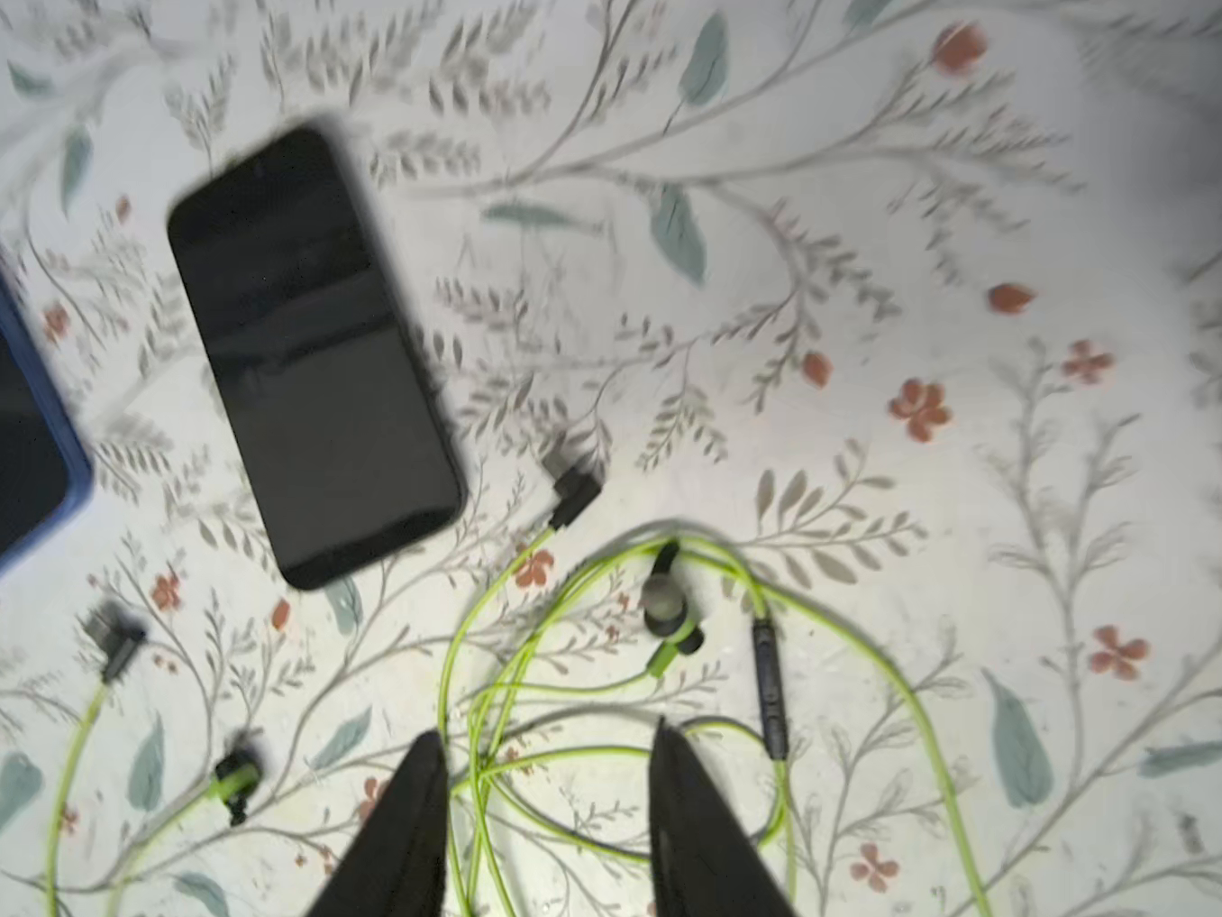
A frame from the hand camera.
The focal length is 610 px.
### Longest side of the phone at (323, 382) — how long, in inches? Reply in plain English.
Based on the photo, the length of the phone at (323, 382) is estimated at 5.7 in.

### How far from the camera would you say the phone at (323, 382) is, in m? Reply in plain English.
The distance between the lens and the phone at (323, 382) is 0.212 m.

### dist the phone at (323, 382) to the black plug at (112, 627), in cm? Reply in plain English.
In the real scene, the phone at (323, 382) and the black plug at (112, 627) are separated by 11.7 cm, point to point.

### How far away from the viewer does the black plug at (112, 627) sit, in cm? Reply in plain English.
From the viewpoint of this photo, the black plug at (112, 627) is 22.3 cm away.

